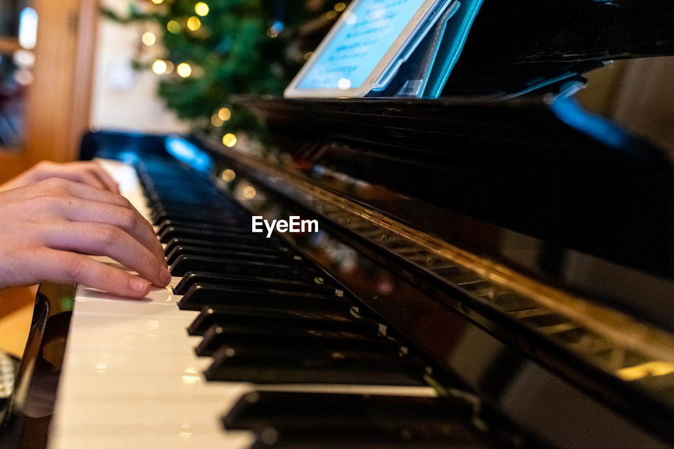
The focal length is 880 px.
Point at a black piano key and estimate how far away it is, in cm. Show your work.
Location: (339, 410)
Edges: (222, 417), (473, 408)
Size in pixels = sqrt((473 - 222)**2 + (417 - 408)**2) = 251 px
Physical size ~ 9.2 cm
Depth = focal length * physical size / size in pixels = 880 * 9.2 / 251 = 32.3 cm
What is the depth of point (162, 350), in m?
0.361
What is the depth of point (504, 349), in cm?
35.2
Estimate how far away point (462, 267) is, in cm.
39.0
